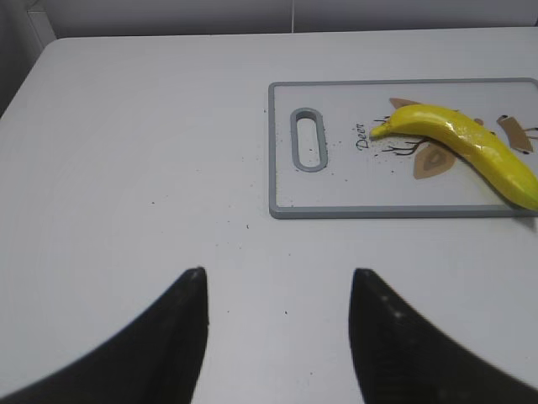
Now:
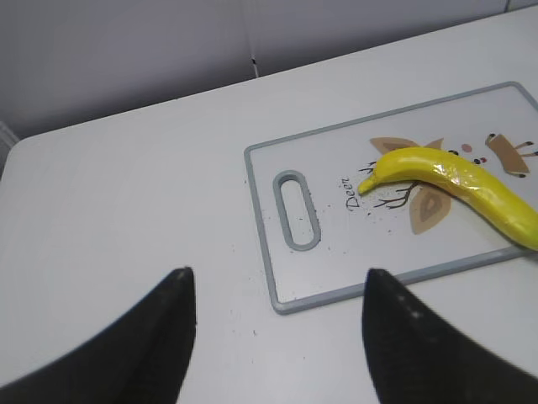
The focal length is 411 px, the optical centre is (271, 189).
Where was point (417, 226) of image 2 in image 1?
[419, 173]
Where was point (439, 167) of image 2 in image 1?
[450, 124]
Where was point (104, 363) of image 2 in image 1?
on the gripper
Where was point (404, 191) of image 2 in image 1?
[413, 144]
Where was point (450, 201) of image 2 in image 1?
[455, 160]
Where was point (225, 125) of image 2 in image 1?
[256, 62]
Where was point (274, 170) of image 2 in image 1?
[294, 105]
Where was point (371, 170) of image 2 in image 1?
[385, 121]
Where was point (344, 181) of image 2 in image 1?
[358, 126]
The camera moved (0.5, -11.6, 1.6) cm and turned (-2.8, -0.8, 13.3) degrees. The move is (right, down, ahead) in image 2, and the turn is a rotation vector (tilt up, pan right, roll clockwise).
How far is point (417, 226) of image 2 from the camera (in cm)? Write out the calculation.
Same point in image 1: (419, 173)
Lens distortion: small
With the camera's turn undone = (419, 173) rotated by (2.8, 0.8, -13.3) degrees = (416, 118)
Parallax in y = 118 - 226 = -108 px
Pixels from centre = 118 - 189 = -71 px
Depth = (focal length * move down - pixels from centre * move ahead) / parallax = (411 * (-11.6) - (-71) * 1.6) / (-108) = (-4767.6 - (-113.6)) / (-108) = -4654 / (-108) = 43.1 cm
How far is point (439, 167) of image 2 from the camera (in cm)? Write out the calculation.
Same point in image 1: (450, 124)
Lens distortion: small
With the camera's turn undone = (450, 124) rotated by (2.8, 0.8, -13.3) degrees = (436, 62)
Parallax in y = 62 - 167 = -105 px
Pixels from centre = 62 - 189 = -127 px
Depth = (focal length * move down - pixels from centre * move ahead) / parallax = (411 * (-11.6) - (-127) * 1.6) / (-105) = (-4767.6 - (-203.2)) / (-105) = -4564.4 / (-105) = 43.5 cm
